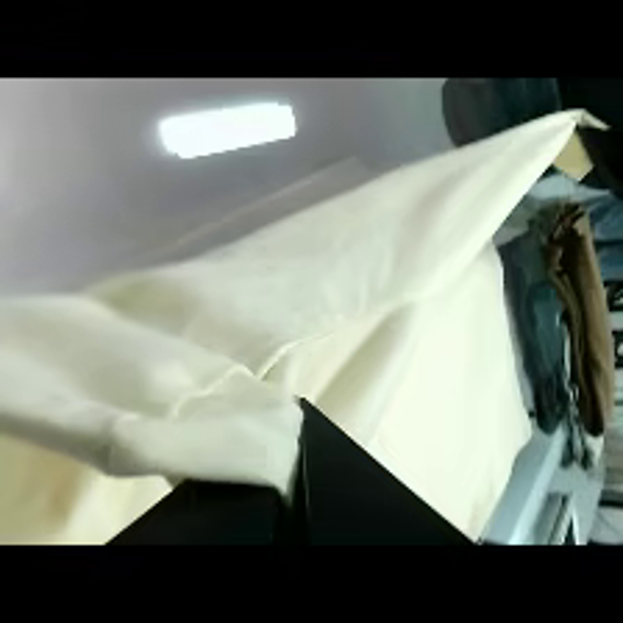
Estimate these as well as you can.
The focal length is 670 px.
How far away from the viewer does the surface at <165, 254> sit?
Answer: I'd say 30.9 centimeters.
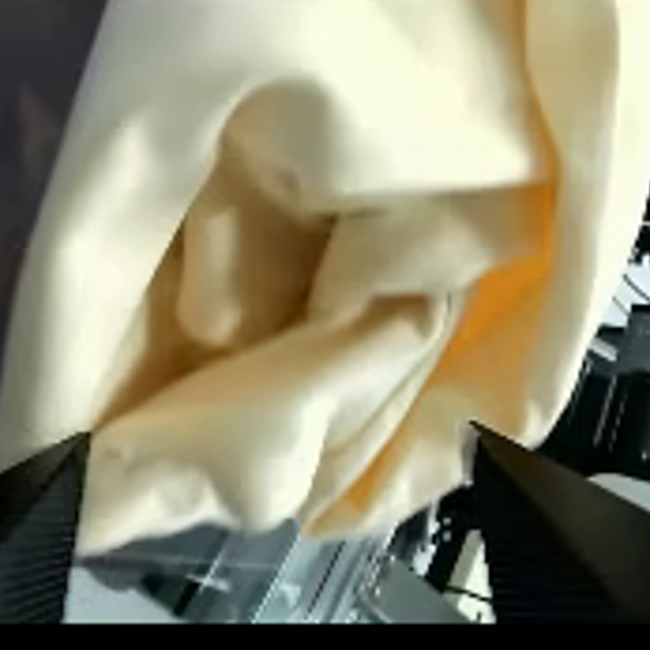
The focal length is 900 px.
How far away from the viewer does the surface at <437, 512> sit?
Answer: I'd say 64.4 centimeters.
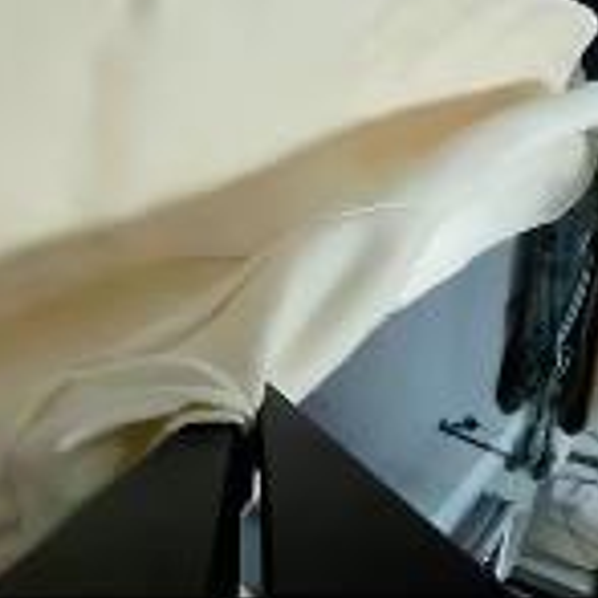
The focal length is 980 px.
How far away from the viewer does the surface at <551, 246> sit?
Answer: I'd say 85.1 centimeters.
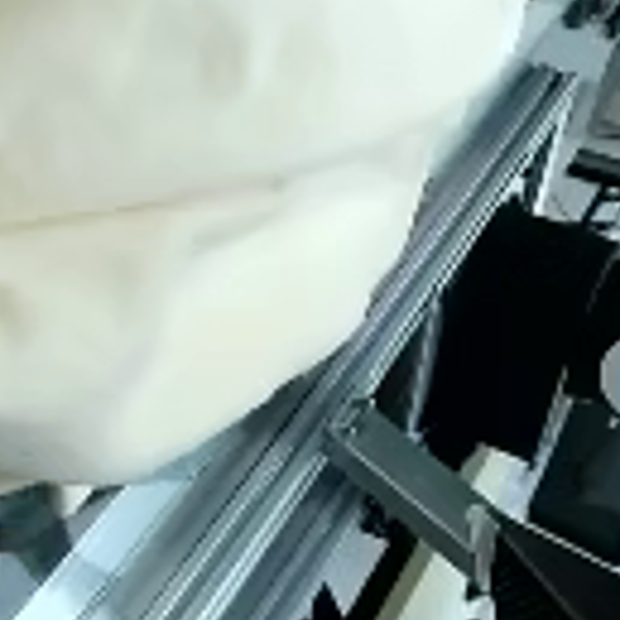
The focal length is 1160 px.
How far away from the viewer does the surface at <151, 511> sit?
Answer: I'd say 40.4 centimeters.
